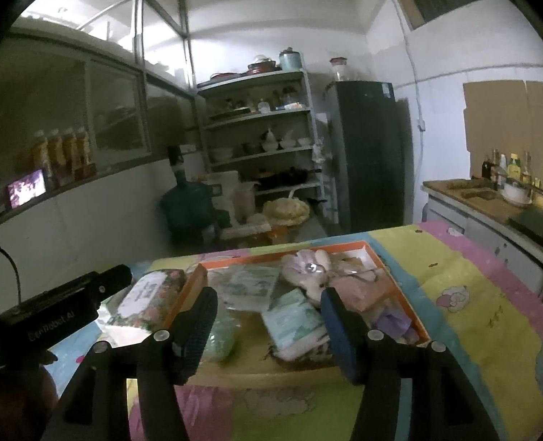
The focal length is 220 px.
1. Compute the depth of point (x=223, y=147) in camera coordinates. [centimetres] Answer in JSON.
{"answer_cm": 201.0}
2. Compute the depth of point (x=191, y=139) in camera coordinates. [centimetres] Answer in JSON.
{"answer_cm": 184.6}
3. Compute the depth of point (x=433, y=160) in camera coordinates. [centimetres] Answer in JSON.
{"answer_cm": 145.8}
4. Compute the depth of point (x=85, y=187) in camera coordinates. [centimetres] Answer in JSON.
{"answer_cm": 52.0}
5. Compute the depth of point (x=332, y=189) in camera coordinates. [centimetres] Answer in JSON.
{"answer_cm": 219.5}
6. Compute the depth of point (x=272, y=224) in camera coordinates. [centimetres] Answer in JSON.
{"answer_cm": 109.7}
